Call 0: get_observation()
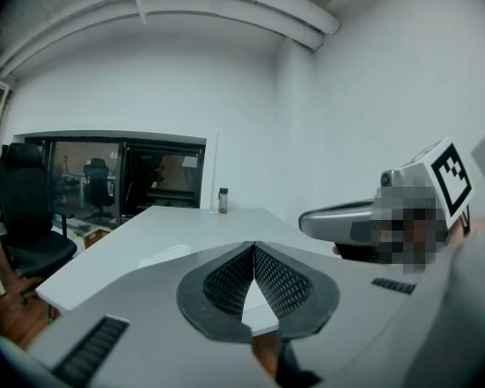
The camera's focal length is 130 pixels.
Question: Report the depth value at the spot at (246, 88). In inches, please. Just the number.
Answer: 41.7

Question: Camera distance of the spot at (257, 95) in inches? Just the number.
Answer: 43.0

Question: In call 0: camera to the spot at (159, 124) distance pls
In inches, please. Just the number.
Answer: 36.4

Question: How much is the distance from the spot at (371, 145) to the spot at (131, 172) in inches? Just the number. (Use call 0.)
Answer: 82.6

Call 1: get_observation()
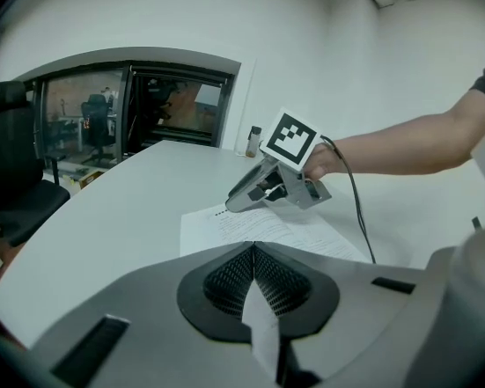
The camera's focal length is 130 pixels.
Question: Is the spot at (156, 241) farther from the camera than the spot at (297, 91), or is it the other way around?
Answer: spot at (297, 91)

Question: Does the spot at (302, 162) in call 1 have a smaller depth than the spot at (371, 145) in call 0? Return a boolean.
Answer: True

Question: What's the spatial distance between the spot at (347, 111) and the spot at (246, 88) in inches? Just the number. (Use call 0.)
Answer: 36.7

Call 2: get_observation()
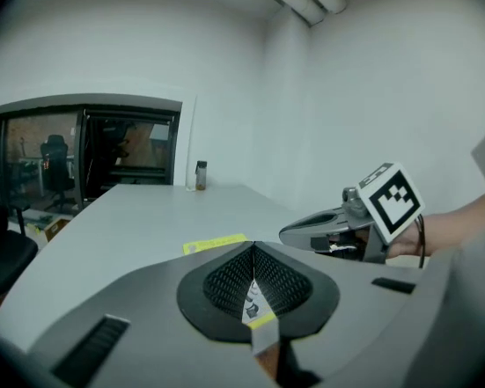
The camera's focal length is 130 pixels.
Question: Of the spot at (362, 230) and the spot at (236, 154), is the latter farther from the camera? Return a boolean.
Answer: True

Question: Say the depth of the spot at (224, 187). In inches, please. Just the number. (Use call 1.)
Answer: 15.9

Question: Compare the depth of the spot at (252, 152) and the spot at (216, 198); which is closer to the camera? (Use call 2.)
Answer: spot at (216, 198)

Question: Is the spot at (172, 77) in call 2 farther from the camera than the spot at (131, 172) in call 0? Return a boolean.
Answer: False

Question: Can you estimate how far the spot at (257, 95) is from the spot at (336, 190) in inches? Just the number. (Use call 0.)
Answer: 44.1

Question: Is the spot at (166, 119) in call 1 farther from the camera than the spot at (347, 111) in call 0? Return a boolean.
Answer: True

